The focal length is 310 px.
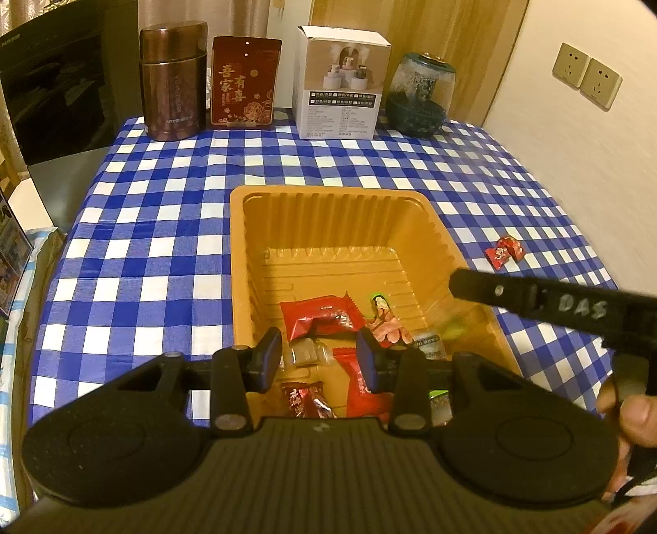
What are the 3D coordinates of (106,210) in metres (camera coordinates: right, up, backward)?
(-0.276, 0.064, -0.323)

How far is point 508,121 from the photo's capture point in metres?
0.62

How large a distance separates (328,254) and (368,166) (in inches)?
7.83

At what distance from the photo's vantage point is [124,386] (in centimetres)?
6.7

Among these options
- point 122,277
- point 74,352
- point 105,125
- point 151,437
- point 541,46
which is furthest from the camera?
point 105,125

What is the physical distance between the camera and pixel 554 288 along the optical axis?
10.2cm

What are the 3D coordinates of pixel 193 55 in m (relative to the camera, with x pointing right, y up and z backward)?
(-0.195, 0.315, -0.366)

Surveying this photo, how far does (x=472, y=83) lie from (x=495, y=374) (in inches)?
30.68

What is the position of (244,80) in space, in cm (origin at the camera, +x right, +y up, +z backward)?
(-12.2, 28.7, -42.1)

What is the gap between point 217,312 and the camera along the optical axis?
0.27 m

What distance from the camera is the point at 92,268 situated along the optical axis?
0.27 metres

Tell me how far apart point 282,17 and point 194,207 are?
671 millimetres

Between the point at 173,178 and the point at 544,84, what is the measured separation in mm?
787

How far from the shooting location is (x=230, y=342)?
25.1 cm

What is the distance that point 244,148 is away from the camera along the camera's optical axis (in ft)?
1.49

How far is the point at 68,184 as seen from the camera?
1.947 feet

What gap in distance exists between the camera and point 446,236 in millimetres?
298

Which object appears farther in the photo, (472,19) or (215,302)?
(472,19)

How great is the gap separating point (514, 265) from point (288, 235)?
1.034 feet

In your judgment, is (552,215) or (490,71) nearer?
(552,215)

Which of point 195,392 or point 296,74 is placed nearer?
point 195,392

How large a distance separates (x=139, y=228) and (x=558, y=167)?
784mm

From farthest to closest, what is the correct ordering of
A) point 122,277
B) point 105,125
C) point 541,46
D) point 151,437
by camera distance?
point 105,125, point 541,46, point 122,277, point 151,437
